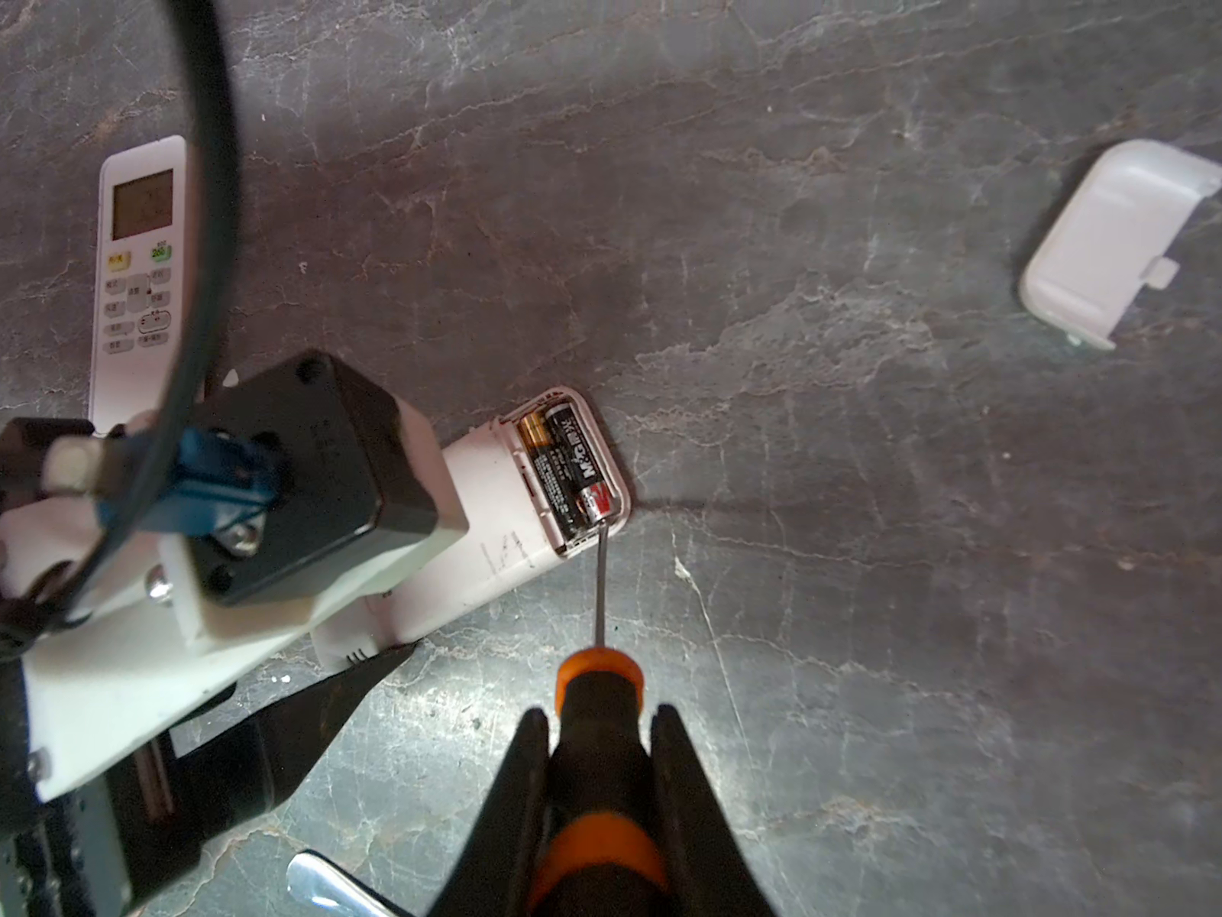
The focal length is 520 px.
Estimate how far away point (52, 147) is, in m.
0.289
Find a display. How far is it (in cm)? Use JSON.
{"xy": [143, 202], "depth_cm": 24.4}
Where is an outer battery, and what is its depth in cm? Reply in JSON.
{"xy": [591, 484], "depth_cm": 18.4}
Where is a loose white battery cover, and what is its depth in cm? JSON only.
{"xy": [1118, 238], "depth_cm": 15.2}
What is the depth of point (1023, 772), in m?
0.151
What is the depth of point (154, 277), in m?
0.235
